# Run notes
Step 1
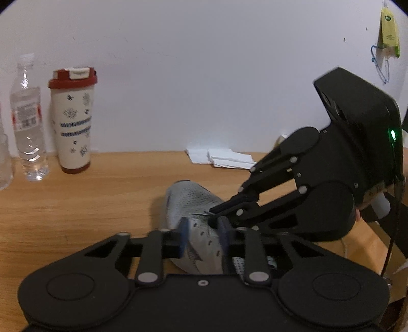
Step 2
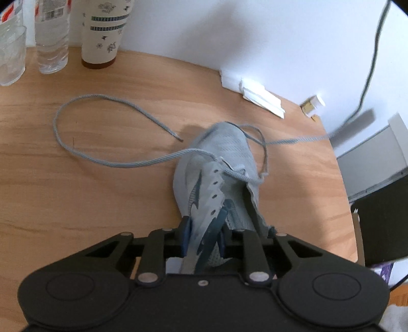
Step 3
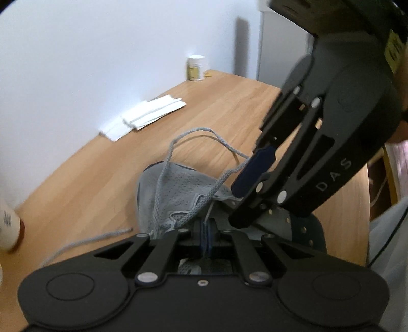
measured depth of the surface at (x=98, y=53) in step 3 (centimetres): 25
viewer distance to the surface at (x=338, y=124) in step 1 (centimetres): 13
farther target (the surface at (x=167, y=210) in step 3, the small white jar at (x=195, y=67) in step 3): small white jar at (x=195, y=67) in step 3
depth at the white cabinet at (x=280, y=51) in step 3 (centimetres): 54
